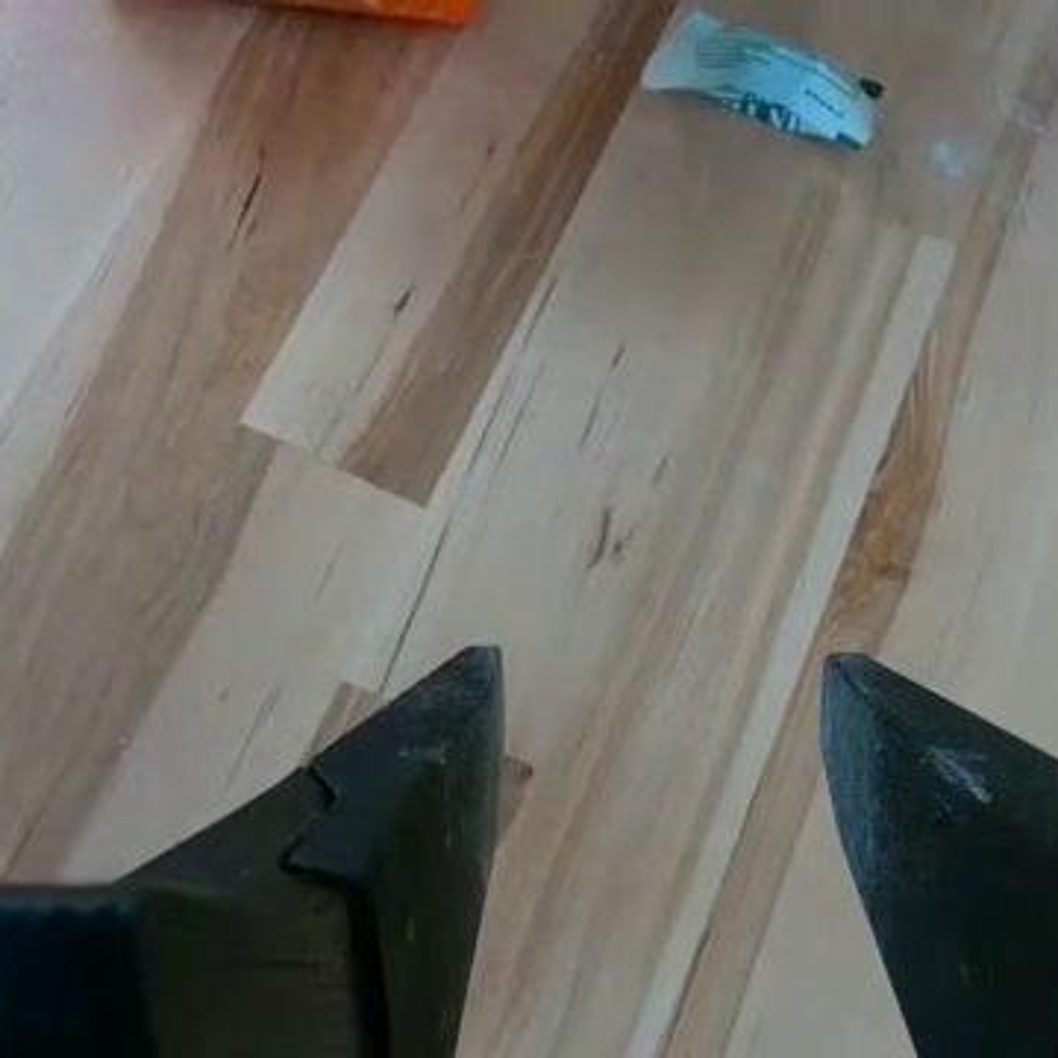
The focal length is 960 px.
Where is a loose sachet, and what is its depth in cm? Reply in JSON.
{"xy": [759, 83], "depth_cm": 22.7}
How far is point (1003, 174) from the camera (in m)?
0.232
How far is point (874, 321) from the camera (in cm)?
22.0
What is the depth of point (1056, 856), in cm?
6.3
